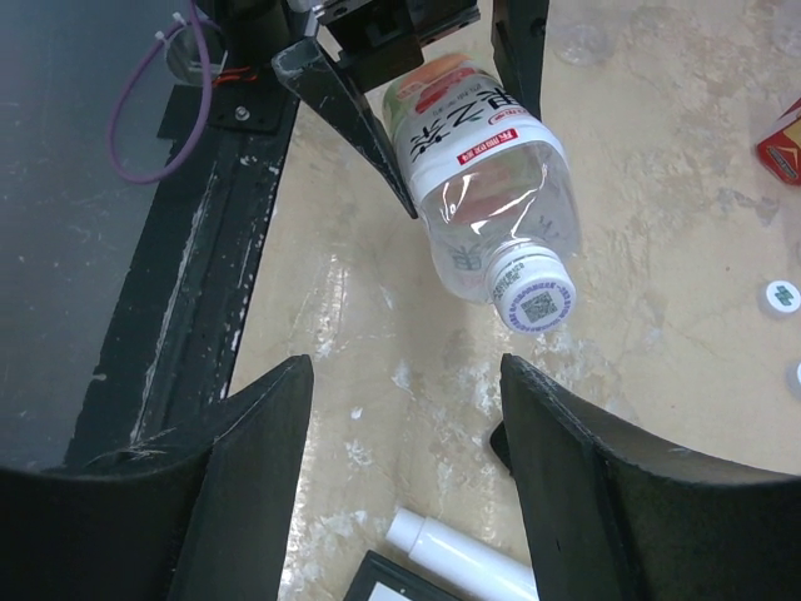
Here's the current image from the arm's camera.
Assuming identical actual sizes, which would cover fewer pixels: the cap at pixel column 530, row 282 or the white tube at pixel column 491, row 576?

The white tube.

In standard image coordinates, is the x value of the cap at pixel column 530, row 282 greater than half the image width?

Yes.

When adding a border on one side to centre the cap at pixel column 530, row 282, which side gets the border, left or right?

Right.

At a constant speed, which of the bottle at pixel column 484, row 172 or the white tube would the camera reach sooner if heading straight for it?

The bottle.

